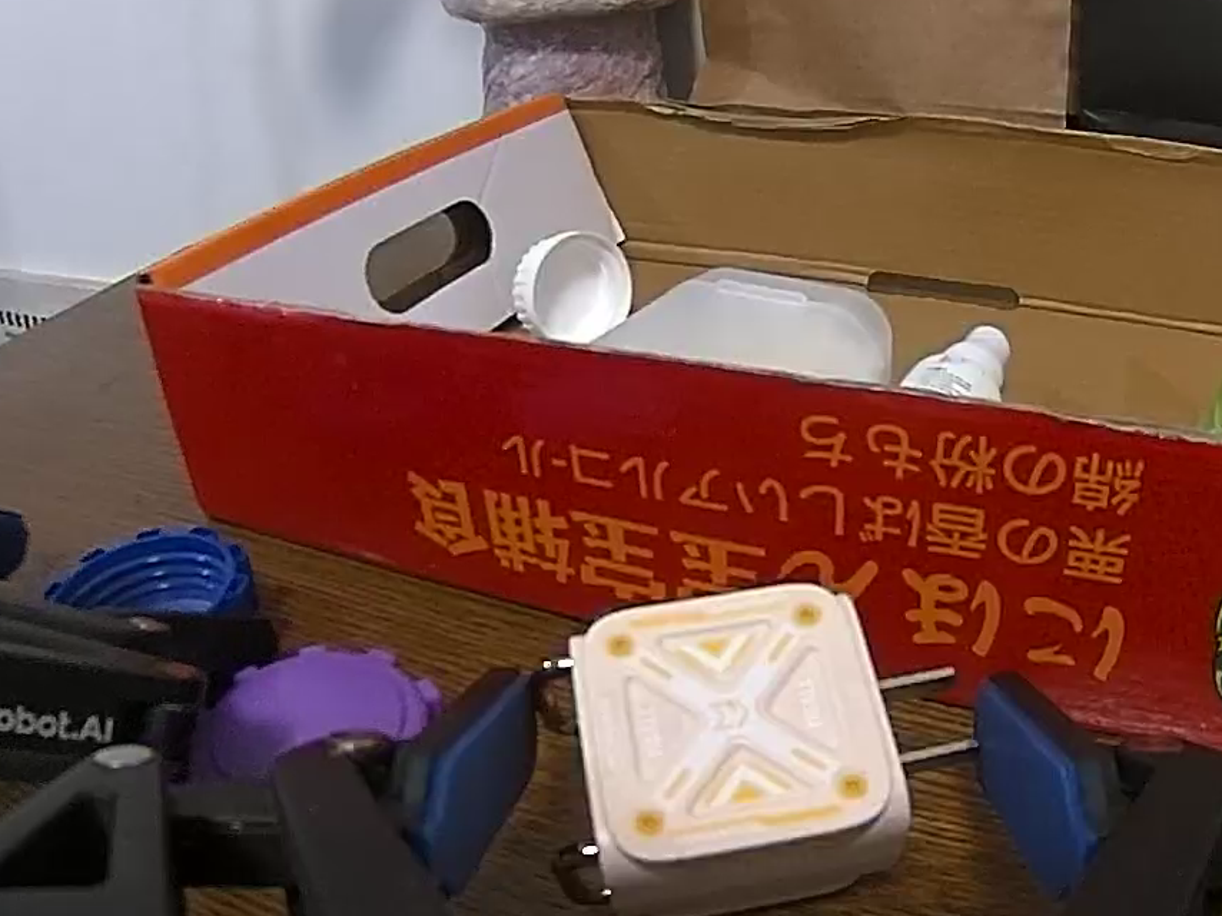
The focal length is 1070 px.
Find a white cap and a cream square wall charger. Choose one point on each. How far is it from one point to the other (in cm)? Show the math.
White cap: at (575, 288), depth ≈ 35.6 cm
Cream square wall charger: at (741, 766), depth ≈ 12.7 cm
Offset in the image plane ≈ 11.0 cm
Depth offset = 35.6 - 12.7 = 22.9 cm
Straight-line distance = √(offset in the image plane² + depth offset²) = √(11.0² + 22.9²) = 25.4 cm
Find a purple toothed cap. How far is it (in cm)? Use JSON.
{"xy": [312, 694], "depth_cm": 18.7}
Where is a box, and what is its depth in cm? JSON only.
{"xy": [1179, 584], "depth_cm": 17.5}
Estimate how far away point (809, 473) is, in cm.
19.0
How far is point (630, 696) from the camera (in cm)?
13.4
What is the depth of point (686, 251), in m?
0.438
